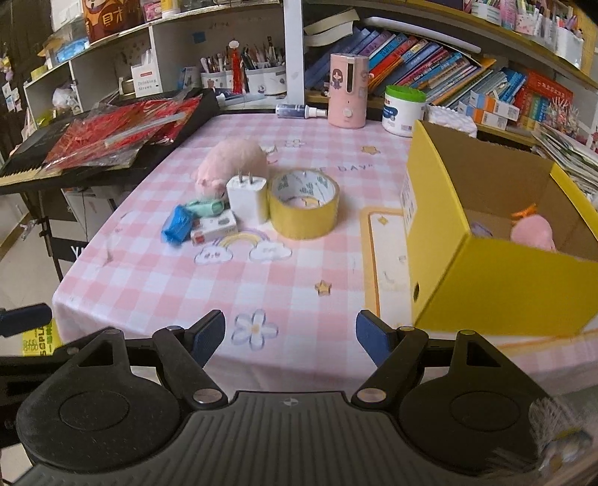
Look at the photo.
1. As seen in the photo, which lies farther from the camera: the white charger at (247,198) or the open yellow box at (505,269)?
The white charger.
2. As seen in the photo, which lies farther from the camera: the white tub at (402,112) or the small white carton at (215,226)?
The white tub.
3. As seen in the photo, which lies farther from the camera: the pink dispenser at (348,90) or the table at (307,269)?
The pink dispenser.
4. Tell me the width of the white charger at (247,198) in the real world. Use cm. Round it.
5 cm.
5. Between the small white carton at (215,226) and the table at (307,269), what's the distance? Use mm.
117 mm.
